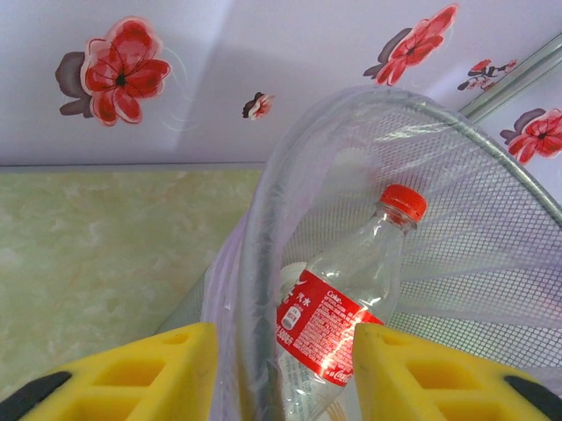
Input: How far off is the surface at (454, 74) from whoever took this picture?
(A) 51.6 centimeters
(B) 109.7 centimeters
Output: A
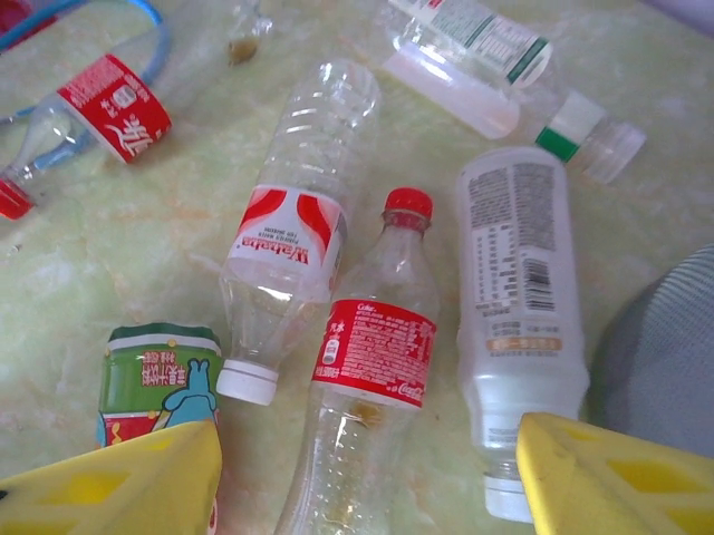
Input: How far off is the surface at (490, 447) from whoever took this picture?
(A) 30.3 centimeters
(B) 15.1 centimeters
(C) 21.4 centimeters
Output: C
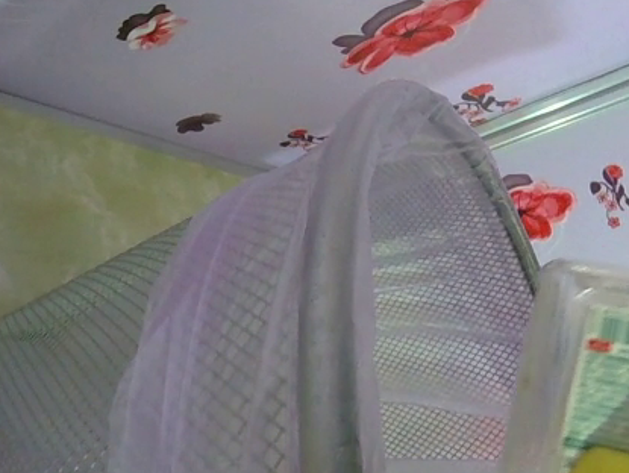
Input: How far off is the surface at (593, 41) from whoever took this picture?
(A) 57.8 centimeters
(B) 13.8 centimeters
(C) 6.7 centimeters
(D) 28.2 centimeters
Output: A
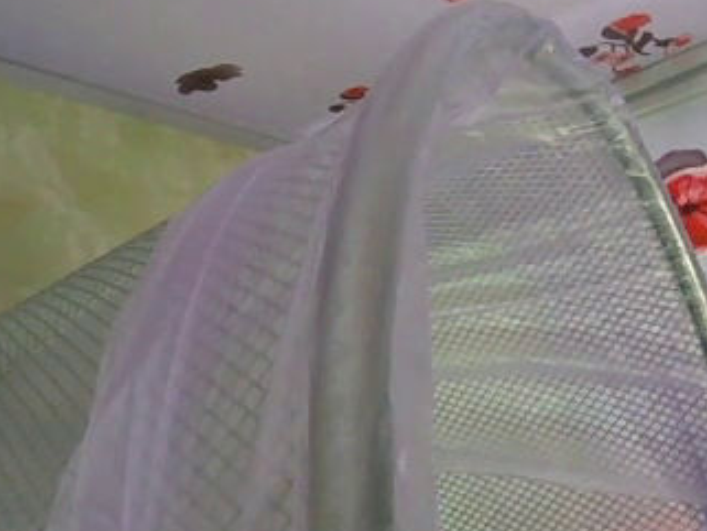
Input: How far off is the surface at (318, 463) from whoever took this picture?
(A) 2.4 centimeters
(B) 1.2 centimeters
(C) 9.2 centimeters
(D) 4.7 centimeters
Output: C
